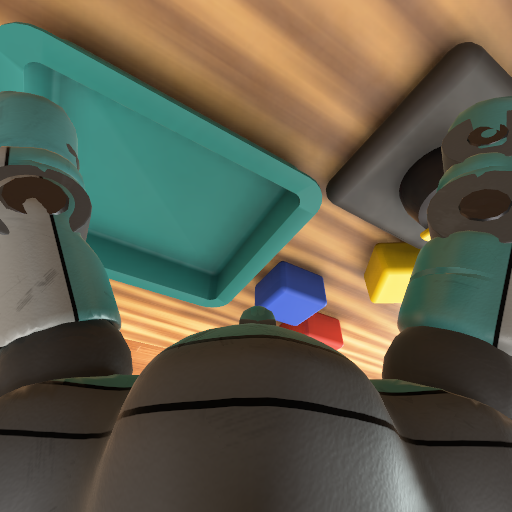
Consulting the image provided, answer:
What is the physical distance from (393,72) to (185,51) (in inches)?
7.35

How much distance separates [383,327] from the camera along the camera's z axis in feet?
2.079

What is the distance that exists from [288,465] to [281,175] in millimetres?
280

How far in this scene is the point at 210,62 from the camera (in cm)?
26.4

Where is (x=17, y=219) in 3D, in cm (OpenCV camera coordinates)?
(-5.0, -0.8, 6.2)

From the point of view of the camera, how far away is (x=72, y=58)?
0.216m

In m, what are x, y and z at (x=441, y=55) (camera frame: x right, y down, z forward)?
(0.161, -0.174, 0.257)

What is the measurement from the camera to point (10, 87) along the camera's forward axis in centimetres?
23.1

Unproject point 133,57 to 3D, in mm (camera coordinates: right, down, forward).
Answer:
(-109, -176, 262)

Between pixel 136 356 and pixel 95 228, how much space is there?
106.67 inches

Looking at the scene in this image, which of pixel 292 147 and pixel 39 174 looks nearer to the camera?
pixel 39 174

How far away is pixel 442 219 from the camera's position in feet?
0.230

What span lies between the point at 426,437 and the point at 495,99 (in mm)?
93

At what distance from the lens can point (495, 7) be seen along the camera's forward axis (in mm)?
232

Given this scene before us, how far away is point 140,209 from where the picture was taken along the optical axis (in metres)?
0.391

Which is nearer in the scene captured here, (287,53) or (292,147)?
(287,53)

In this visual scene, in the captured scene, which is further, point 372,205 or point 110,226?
point 110,226

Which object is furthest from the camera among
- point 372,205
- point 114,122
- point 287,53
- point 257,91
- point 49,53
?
point 372,205

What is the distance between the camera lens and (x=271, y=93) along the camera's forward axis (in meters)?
0.283

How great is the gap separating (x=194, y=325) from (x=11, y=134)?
1.961 feet

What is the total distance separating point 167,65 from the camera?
0.874ft

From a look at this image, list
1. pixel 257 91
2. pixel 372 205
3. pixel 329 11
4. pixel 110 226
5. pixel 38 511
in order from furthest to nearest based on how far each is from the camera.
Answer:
pixel 110 226 > pixel 372 205 > pixel 257 91 > pixel 329 11 > pixel 38 511

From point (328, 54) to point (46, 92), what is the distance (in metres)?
0.256
